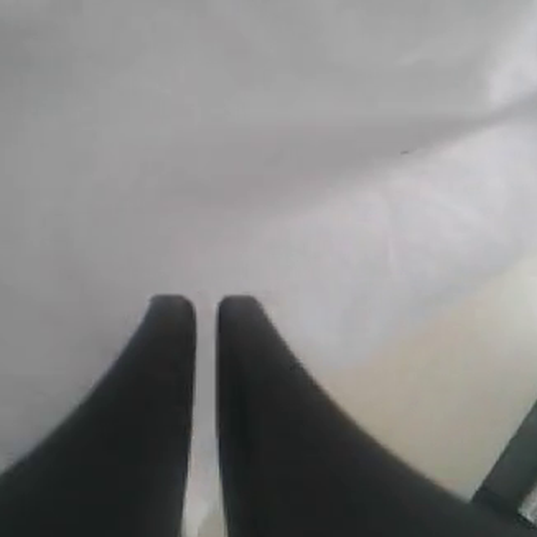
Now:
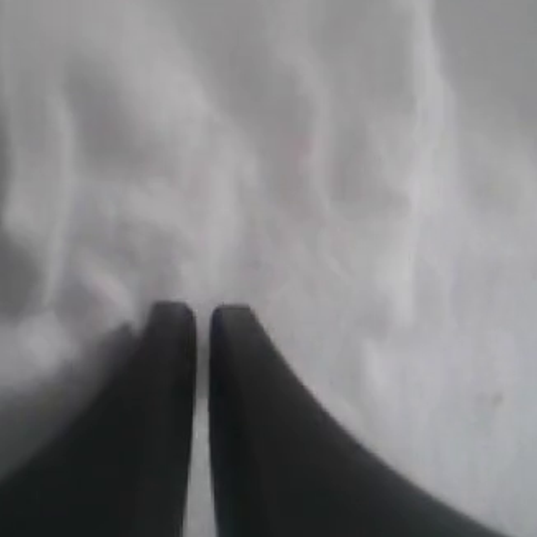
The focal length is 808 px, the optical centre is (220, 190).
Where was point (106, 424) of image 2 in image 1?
on the gripper
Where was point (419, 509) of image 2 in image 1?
on the gripper
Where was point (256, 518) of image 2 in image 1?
on the gripper
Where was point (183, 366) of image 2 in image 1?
on the gripper
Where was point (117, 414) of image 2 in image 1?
on the gripper
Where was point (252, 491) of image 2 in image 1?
on the gripper
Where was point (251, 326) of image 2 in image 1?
on the gripper
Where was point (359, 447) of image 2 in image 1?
on the gripper
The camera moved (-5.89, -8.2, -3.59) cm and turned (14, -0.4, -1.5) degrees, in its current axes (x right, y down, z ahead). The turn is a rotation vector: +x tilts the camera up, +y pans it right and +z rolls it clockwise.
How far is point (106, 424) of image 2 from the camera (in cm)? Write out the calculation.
Match in image 1: it moves with the camera, so can't triangulate
Depth by eye ≈ 8.1 cm
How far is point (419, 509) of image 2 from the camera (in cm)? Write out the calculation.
Match in image 1: it moves with the camera, so can't triangulate
Depth by eye ≈ 6.3 cm
